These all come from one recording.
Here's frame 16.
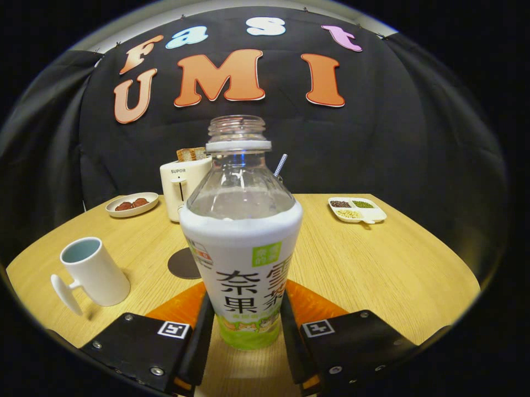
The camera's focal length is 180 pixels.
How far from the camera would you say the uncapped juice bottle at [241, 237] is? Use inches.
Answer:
It's about 2.6 inches away.
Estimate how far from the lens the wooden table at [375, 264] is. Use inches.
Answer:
The wooden table at [375, 264] sits about 9.4 inches away.
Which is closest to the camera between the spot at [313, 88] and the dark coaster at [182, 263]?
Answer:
The dark coaster at [182, 263] sits closer.
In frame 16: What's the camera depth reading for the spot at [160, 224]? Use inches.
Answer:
It's about 15.1 inches away.
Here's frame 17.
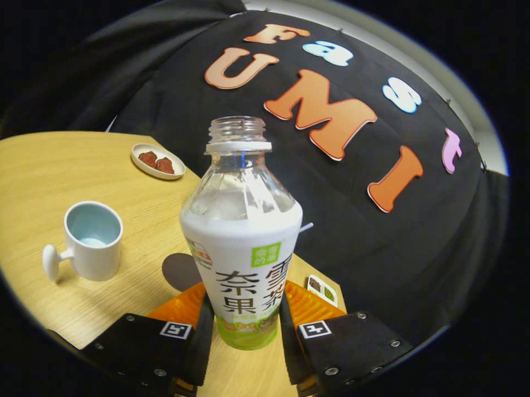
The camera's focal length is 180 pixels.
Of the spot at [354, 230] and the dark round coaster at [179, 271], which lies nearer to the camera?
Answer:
The closer one is the dark round coaster at [179, 271].
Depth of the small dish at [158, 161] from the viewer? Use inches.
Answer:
Estimated at 20.8 inches.
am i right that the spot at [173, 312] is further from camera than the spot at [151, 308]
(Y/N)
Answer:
N
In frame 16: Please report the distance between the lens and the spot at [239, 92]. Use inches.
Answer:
19.6 inches, roughly.
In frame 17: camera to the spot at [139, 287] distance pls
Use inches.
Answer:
About 7.9 inches from the camera.
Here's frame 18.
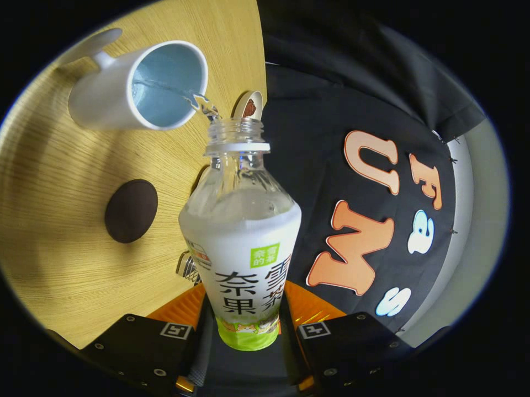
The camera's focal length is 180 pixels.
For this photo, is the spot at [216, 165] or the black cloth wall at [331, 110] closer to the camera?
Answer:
Closer: the spot at [216, 165]
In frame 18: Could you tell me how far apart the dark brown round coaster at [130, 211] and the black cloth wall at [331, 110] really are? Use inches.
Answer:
My estimate is 31.7 inches.
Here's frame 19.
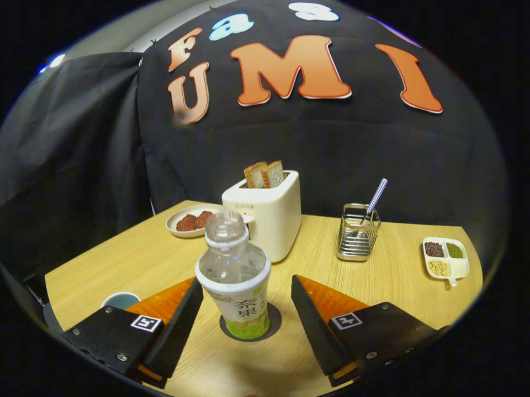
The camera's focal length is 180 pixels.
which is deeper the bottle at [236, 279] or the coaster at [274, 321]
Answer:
I think the coaster.
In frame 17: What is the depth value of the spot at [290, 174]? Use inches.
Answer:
It's about 22.8 inches away.
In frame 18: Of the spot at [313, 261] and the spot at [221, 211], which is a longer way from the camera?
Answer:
My answer is the spot at [313, 261].
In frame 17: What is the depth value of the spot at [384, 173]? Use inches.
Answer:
20.4 inches.
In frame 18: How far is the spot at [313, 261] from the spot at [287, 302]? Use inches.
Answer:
Around 18.2 inches.
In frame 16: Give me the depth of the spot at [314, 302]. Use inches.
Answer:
It's 3.8 inches away.
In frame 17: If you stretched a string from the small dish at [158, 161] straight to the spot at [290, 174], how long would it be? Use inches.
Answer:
About 17.8 inches, straight-line.
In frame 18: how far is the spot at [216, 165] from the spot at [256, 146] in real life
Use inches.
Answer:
About 0.8 inches, straight-line.
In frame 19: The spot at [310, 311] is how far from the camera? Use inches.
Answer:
Estimated at 3.5 inches.
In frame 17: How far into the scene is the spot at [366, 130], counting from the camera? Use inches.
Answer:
That's 19.7 inches.
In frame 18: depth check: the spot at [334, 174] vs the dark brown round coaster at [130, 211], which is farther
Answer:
The spot at [334, 174] is farther.
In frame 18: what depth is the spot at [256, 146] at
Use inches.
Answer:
3.0 inches, roughly.
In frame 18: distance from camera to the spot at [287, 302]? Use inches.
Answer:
The depth is 4.0 inches.
